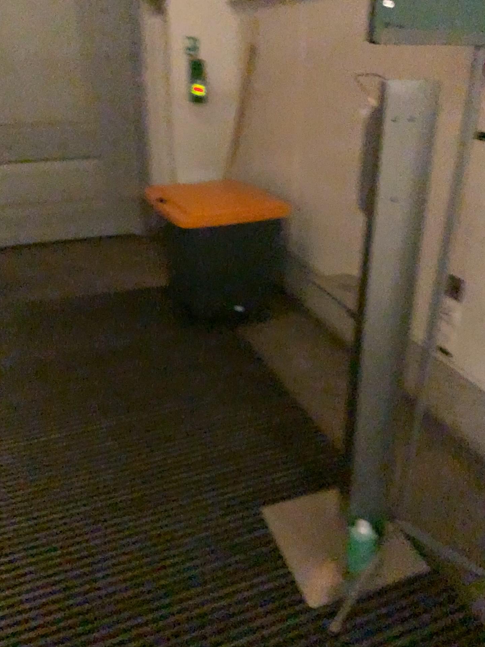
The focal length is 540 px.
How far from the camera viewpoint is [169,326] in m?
3.03

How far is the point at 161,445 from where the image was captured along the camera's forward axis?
2.12 m

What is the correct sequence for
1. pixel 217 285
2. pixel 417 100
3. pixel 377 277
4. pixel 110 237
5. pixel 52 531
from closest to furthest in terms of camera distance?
pixel 417 100 → pixel 377 277 → pixel 52 531 → pixel 217 285 → pixel 110 237

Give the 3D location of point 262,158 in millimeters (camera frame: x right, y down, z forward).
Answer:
(122, -984, 3236)

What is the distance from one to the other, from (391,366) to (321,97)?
1.61 meters

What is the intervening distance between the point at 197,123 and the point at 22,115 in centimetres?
136

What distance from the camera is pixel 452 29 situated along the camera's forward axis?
1022 millimetres

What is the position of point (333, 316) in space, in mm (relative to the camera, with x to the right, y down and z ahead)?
(469, -39, 2791)

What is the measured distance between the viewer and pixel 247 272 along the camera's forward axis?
9.94 ft

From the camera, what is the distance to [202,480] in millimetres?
1953

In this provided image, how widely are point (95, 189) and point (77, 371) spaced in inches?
92.7

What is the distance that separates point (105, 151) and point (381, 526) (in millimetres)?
3676

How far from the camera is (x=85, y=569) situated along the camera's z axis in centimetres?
161

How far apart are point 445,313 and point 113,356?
157 cm

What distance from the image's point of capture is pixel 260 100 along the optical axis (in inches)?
124

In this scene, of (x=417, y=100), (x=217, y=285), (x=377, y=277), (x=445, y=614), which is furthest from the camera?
(x=217, y=285)

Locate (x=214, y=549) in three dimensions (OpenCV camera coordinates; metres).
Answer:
(-0.09, 0.70, 1.69)

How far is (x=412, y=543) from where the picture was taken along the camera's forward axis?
67.7 inches

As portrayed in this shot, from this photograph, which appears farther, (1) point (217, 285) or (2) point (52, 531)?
(1) point (217, 285)

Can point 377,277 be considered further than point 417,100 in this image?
Yes

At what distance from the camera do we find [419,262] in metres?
2.05

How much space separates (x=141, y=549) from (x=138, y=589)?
5.6 inches
